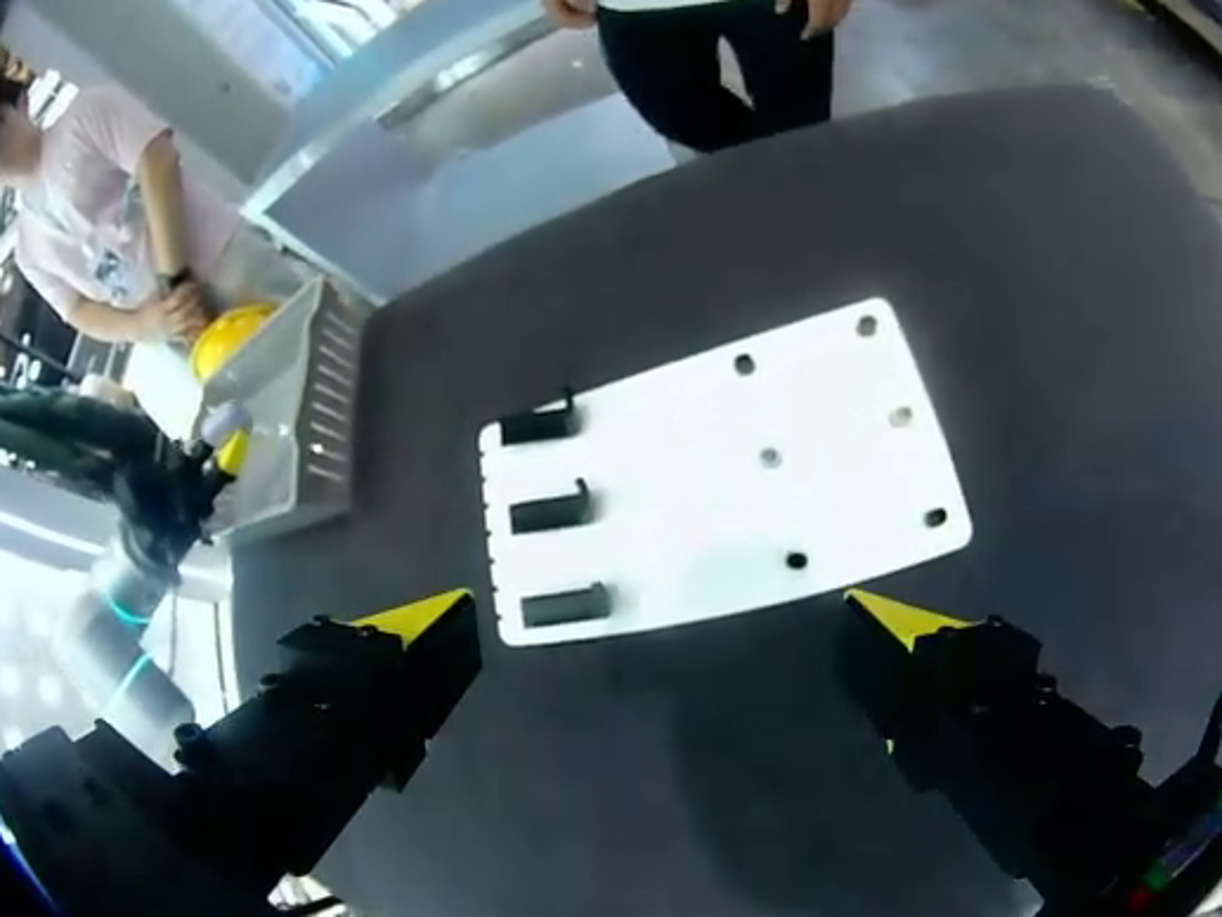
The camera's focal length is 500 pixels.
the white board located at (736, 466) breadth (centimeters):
15.9
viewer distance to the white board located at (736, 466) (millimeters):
288
